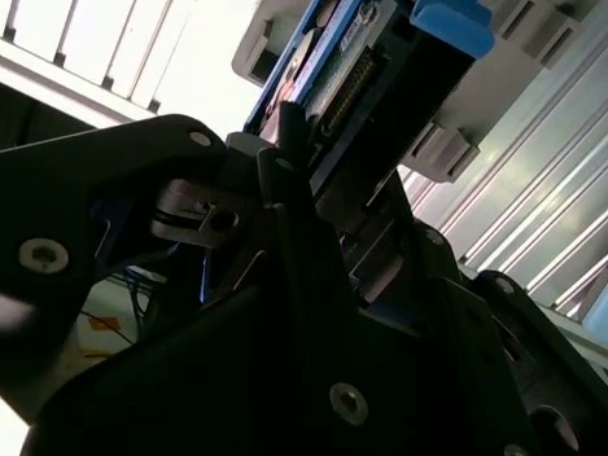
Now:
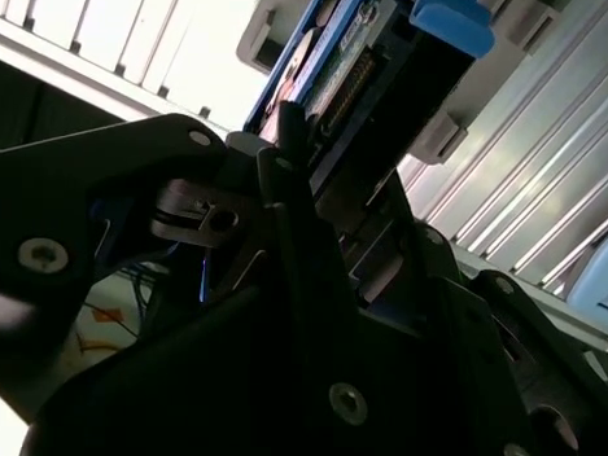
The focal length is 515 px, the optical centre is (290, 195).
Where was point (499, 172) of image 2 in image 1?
[512, 190]
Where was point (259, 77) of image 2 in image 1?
[256, 89]
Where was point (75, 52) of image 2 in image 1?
[60, 64]
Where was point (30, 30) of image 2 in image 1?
[11, 41]
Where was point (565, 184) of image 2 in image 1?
[584, 200]
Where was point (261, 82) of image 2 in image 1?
[258, 92]
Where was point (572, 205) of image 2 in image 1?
[590, 222]
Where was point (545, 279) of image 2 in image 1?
[558, 300]
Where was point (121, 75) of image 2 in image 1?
[108, 89]
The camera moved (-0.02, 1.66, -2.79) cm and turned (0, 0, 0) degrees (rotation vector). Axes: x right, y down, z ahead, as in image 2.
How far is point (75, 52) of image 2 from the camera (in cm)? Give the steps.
Match in image 1: (60, 64)
Lens distortion: small
Without the rotation = (60, 64) rotated by (0, 0, 0) degrees = (60, 64)
Parallax in x = 60 - 75 = -15 px
Pixels from centre = 60 - 290 = -230 px
Depth = (focal length · move right - pixels from centre · move ahead) / parallax = (515 · (-0.02) - (-230) · (-2.79)) / (-15) = (-10.3 - 641.7) / (-15) = -652 / (-15) = 43.5 cm
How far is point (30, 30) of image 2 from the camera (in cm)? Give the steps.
Match in image 1: (11, 41)
Lens distortion: small
Without the rotation = (11, 41) rotated by (0, 0, 0) degrees = (11, 41)
Parallax in x = 11 - 30 = -19 px
Pixels from centre = 11 - 290 = -279 px
Depth = (focal length · move right - pixels from centre · move ahead) / parallax = (515 · (-0.02) - (-279) · (-2.79)) / (-19) = (-10.3 - 778.41) / (-19) = -788.71 / (-19) = 41.5 cm
